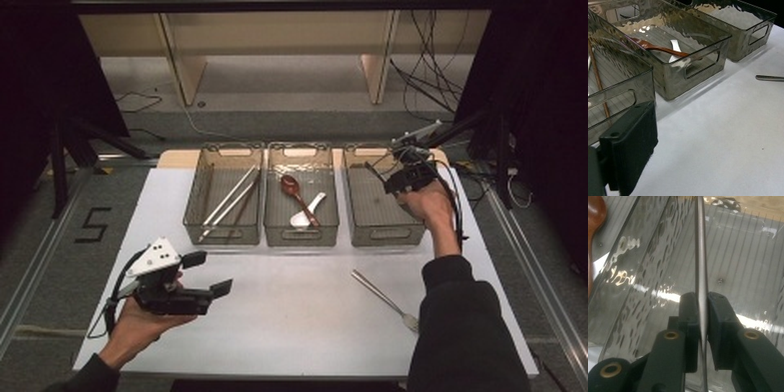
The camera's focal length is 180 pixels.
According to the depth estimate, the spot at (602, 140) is sixty-eight millimetres from the camera.
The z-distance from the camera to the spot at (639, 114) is eighty-four millimetres.
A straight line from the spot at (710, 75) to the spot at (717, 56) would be thirty-eight millimetres long.
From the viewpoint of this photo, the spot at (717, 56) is three hundred twenty-seven millimetres away.
